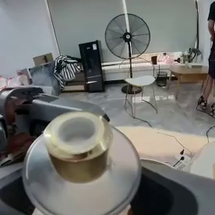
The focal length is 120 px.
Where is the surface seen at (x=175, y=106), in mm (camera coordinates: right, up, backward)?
(1133, 2, -1886)

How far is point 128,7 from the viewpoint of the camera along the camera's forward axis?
2222mm

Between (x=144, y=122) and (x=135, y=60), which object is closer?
(x=144, y=122)

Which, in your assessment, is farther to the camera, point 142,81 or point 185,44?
point 185,44

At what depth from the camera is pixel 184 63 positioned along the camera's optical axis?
101.29 inches

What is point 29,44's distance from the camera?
251.4 cm

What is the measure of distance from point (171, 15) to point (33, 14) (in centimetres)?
340.5

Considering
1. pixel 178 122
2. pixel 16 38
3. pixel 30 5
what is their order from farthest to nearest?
pixel 16 38 > pixel 30 5 > pixel 178 122

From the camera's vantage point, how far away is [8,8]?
6.272 feet

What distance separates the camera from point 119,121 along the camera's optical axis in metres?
1.72

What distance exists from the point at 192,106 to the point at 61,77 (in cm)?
274.3

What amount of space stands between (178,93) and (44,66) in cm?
278.1

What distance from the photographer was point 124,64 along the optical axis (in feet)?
9.64

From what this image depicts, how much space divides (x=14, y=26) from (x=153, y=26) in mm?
3667

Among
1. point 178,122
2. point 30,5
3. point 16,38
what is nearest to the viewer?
point 178,122

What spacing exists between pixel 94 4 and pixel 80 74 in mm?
1731

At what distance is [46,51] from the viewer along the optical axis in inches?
104.42

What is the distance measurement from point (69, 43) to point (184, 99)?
2.88 metres

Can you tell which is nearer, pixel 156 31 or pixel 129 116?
pixel 129 116

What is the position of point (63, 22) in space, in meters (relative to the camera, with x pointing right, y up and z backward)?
(-1.025, 2.147, -2.418)

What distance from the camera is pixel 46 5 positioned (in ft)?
6.83

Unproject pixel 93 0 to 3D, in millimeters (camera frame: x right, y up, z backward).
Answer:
(-202, 2484, -2145)

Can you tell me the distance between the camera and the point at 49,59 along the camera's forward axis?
266.8 centimetres
